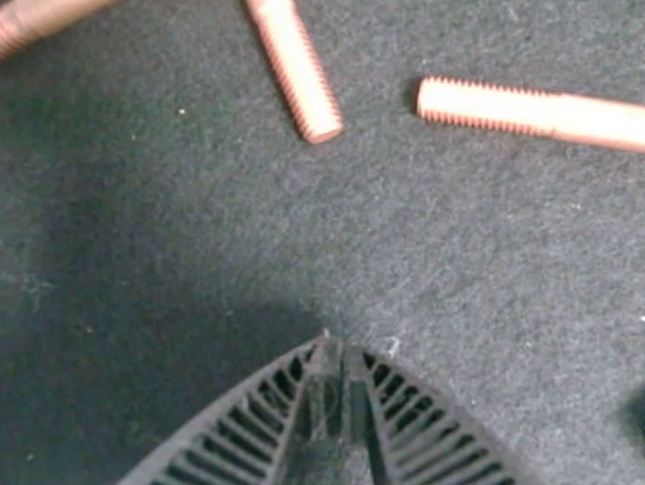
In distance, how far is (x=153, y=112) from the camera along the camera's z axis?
15.8cm

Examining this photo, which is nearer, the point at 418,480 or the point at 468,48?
the point at 418,480

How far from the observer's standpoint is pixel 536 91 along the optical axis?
0.469 ft

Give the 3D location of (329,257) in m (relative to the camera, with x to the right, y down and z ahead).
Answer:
(0.002, 0.003, 0.149)

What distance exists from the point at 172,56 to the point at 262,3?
0.026 meters

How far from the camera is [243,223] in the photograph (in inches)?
5.99

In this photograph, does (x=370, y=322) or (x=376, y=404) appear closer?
(x=376, y=404)

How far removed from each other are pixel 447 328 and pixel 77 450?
8.8 centimetres

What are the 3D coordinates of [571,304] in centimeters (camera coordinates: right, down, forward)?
(5.6, 1.4, 14.2)

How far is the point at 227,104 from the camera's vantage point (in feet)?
0.512

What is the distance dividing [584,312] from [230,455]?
0.287ft

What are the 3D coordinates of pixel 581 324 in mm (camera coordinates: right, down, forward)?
(58, 18, 141)

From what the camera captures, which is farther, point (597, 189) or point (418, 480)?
point (597, 189)

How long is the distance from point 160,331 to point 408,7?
9.7 centimetres

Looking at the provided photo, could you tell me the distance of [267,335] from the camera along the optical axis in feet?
0.487

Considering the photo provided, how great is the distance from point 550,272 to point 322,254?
0.172 ft

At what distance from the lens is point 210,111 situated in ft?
0.513

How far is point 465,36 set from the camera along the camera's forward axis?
0.153 m

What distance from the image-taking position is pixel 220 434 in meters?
0.100

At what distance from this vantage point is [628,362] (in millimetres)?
139

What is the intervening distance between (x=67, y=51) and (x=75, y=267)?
5.3 centimetres
